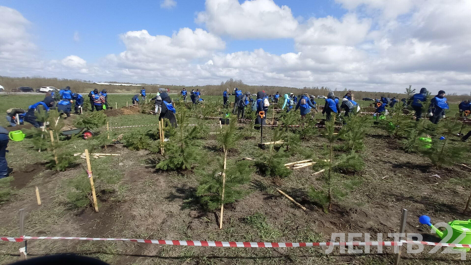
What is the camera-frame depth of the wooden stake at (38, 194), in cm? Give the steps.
Opposite edges: (36, 186), (39, 205)
True span across the line of sight ≈ 36.4 cm
Span in pixels = √((39 − 36)² + (205 − 186)²) = 19 px
Focal length ≈ 220 px
Depth = focal length × true span / span in pixels = 220 × 36.4 / 19 = 421.5 cm
